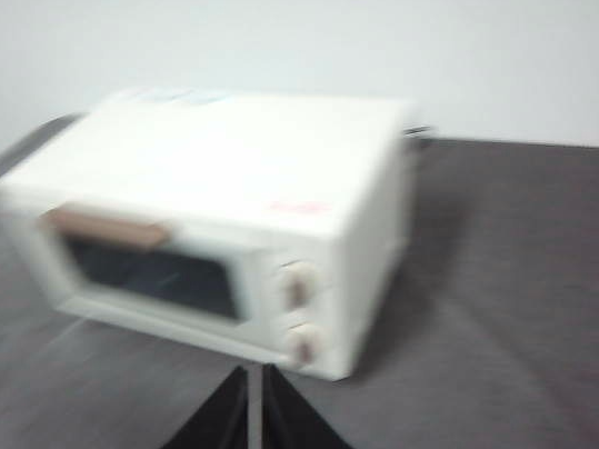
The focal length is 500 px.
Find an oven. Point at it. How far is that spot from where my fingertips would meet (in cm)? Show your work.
Where the fingertips would meet: at (256, 382), depth ≈ 12.3 cm
Oven: at (222, 219), depth ≈ 40.0 cm
Forward = object depth - fingertip depth = 40.0 - 12.3 = 27.7 cm
Right of the fingertips ≈ -2.5 cm
Down from the fingertips ≈ -6.4 cm
Straight-line distance = √(forward² + right² + down²) = √(27.7² + (-2.5)² + (-6.4)²) = 28.5 cm
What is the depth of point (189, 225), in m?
0.421
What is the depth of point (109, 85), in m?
0.987
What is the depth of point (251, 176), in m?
0.435
